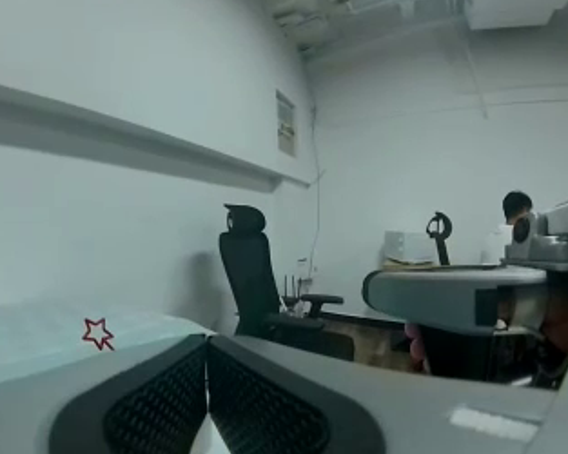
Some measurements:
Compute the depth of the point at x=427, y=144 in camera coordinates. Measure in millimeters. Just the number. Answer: 2686
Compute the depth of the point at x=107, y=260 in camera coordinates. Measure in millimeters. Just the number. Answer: 1053
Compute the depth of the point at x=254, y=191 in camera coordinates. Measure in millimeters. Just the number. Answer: 2277
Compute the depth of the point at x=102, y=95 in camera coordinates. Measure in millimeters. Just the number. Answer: 829
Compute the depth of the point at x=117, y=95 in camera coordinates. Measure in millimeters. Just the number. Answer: 894
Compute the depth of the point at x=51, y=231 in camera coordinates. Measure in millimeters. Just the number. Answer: 806
